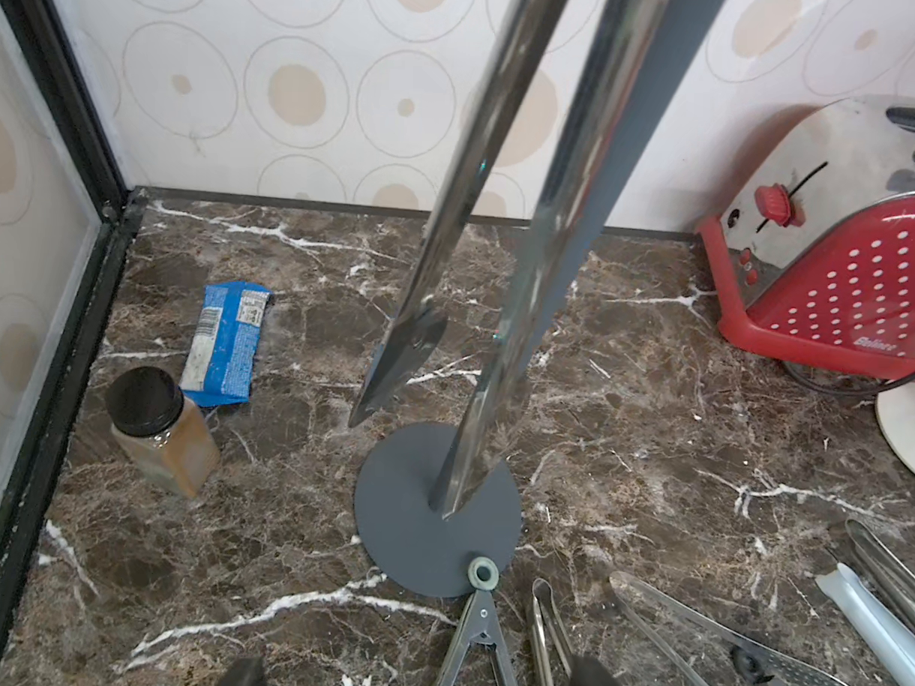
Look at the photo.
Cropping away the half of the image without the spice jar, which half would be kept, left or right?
left
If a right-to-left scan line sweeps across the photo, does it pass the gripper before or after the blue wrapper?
before
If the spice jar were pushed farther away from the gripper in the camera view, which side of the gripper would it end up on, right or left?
left
